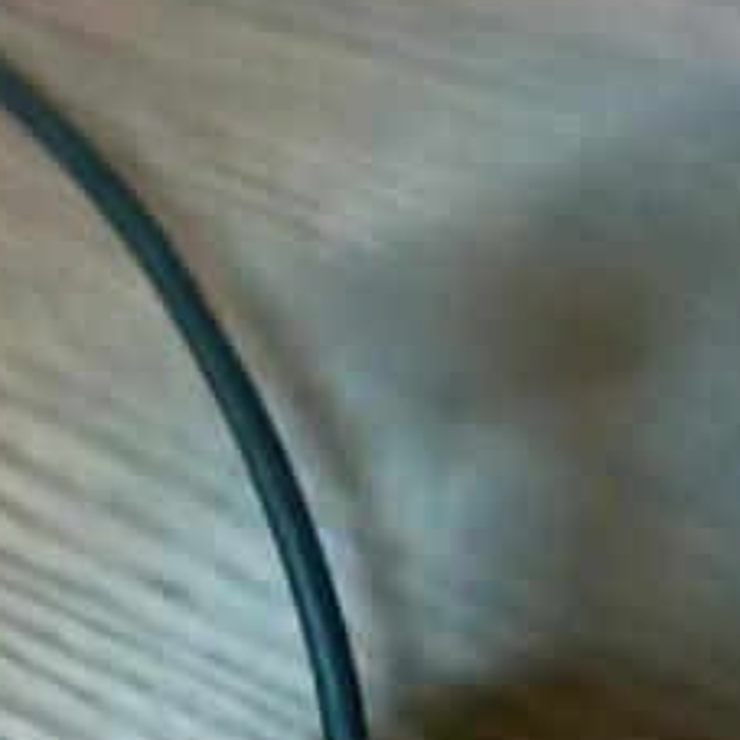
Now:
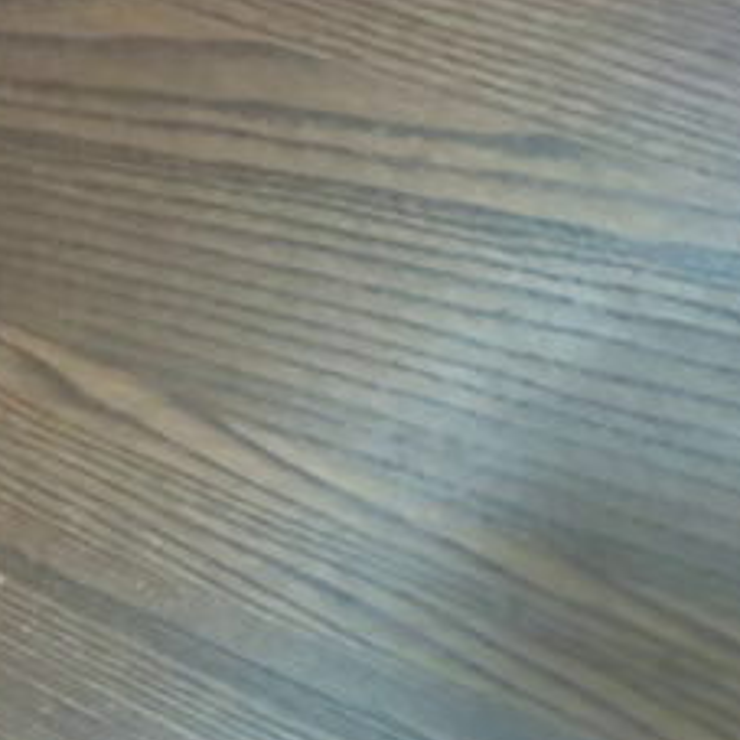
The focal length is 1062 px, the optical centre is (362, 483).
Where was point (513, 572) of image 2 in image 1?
out of view
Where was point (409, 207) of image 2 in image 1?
out of view
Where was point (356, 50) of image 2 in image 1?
out of view
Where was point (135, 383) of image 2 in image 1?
out of view
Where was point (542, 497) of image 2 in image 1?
out of view
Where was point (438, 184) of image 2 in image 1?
out of view
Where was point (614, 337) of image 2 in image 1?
out of view
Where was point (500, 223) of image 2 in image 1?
out of view
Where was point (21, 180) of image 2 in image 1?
out of view
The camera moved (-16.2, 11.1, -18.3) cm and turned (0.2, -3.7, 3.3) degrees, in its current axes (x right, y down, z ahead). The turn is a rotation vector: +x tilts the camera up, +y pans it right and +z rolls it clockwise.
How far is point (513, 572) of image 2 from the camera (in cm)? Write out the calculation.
In image 1: out of view, so can't triangulate
Depth ≈ 33.4 cm
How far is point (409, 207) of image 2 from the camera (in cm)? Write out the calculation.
In image 1: out of view, so can't triangulate
Depth ≈ 33.6 cm
